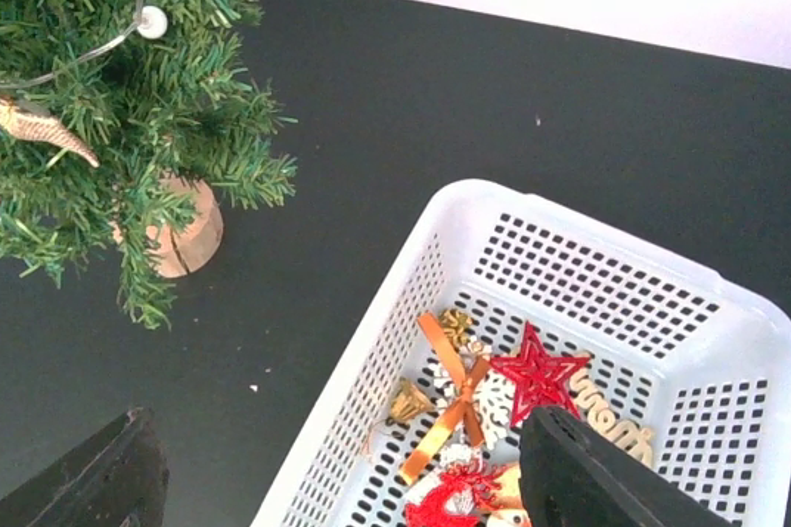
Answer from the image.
**Question:** In a horizontally flipped copy of this photo, is the gold ornament to the left or right of the gold bow?
1: left 2: right
**Answer:** 2

**Question:** Which way should the camera turn, right or left, for the red star to leave the frame before whatever is at the centre of the current view does?
1: left 2: right
**Answer:** 1

**Question:** If the wrist camera were aimed at the gold ornament, which way should it pan to aim at the gold bow, right or left?
1: right 2: left
**Answer:** 1

**Question:** Scanning the image from left to right, would you reach the red star before or after the gripper?
1: before 2: after
**Answer:** 2

**Question:** Under the convention that brightness falls off with distance from the lens in a depth image, which object shows up more dimly, the gold bow or the gold ornament?
1: the gold bow 2: the gold ornament
**Answer:** 1

